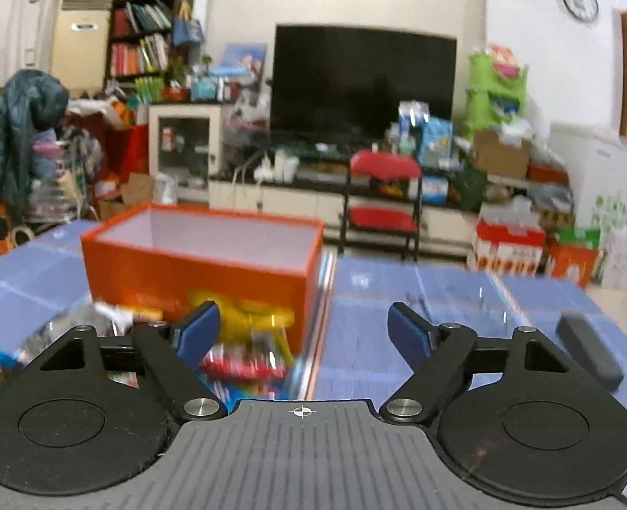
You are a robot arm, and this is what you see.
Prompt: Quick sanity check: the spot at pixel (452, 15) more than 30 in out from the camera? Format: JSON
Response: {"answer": true}

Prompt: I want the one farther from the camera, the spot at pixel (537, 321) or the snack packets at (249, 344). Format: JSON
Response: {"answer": "spot at pixel (537, 321)"}

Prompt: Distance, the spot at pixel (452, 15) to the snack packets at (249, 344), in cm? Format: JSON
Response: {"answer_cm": 233.7}

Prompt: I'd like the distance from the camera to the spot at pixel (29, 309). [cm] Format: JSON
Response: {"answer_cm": 35.5}

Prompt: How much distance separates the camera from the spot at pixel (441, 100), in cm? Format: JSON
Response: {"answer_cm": 160.9}

